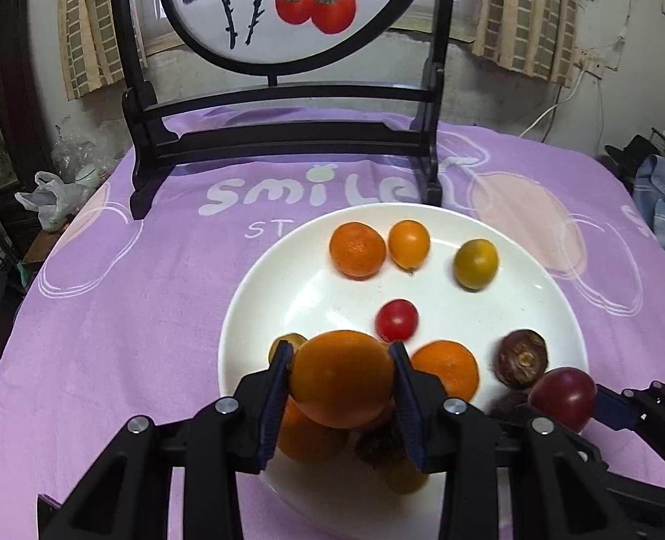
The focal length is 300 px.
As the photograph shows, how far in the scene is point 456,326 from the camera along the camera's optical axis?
0.688 feet

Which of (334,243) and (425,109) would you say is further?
(425,109)

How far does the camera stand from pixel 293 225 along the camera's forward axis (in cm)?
27.3

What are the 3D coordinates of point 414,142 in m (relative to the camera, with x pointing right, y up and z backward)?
(0.093, 0.146, -0.315)

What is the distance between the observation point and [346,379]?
9.5cm

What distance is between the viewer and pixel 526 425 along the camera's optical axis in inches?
2.49

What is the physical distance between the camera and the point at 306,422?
0.135 m

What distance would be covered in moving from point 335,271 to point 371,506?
17.2 centimetres

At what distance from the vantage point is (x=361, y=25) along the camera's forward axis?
19.6cm

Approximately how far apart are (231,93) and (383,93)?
0.527ft

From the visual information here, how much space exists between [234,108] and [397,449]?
0.523m

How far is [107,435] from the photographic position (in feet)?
0.484

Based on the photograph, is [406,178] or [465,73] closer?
[406,178]

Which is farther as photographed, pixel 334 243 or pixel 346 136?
pixel 346 136

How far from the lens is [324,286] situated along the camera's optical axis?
0.233 m

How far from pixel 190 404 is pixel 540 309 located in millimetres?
274

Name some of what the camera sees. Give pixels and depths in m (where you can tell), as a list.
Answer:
- plastic bag (53,198)
- white plate (530,306): 0.209 m
- plum (563,397): 0.099 m
- black wooden stand (285,144): 0.324 m

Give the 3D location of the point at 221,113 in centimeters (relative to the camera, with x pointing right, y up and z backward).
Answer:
(-18.8, 26.3, -43.4)
